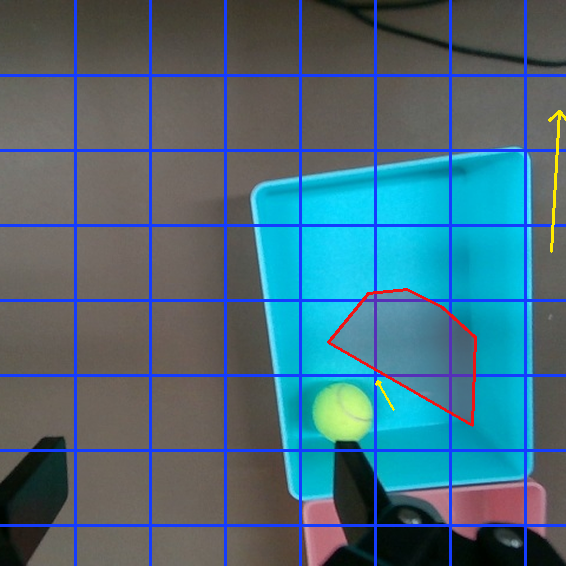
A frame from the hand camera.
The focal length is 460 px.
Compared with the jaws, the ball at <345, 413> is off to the right.
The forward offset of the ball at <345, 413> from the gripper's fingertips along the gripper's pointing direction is 31.5 cm.
